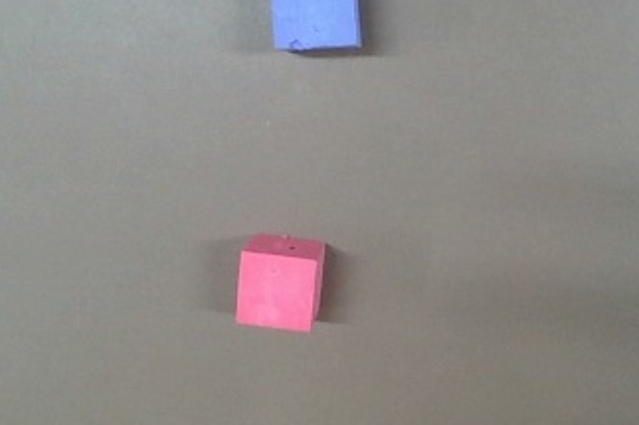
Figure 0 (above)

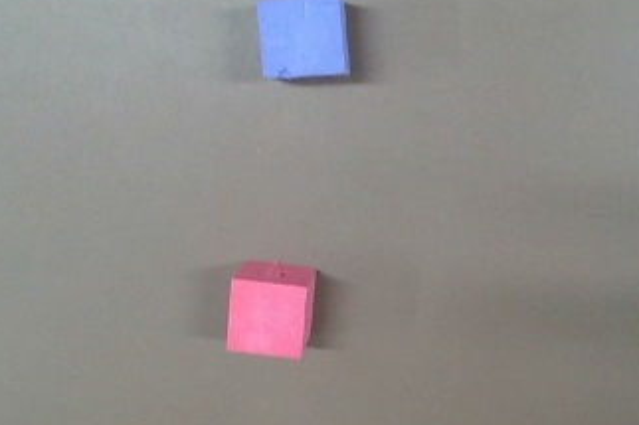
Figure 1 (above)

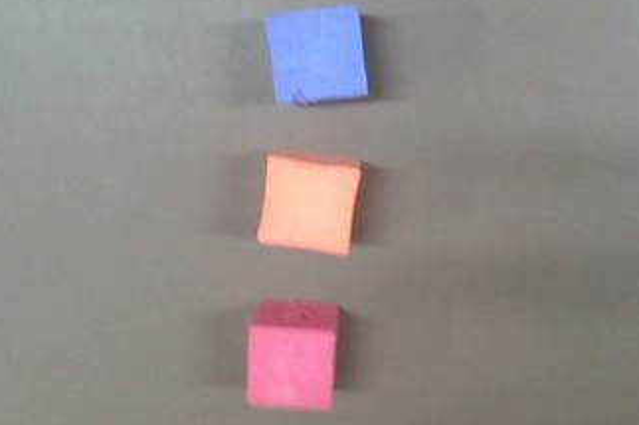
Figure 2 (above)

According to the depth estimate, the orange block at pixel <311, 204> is 0.540 meters from the camera.
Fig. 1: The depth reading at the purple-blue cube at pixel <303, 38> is 0.568 meters.
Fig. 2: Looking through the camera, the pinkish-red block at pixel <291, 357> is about 0.541 meters away.
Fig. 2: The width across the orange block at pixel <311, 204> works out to 0.067 meters.
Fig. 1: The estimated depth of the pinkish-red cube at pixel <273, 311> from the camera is 0.598 meters.
